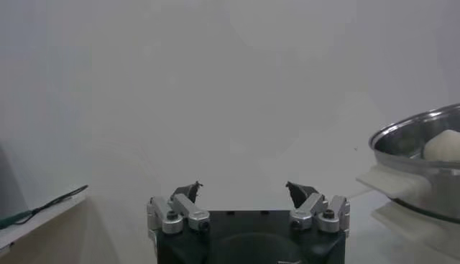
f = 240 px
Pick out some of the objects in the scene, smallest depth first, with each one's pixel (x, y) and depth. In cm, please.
white round food item: [445, 146]; 36.8 cm
silver metal pot: [399, 146]; 42.6 cm

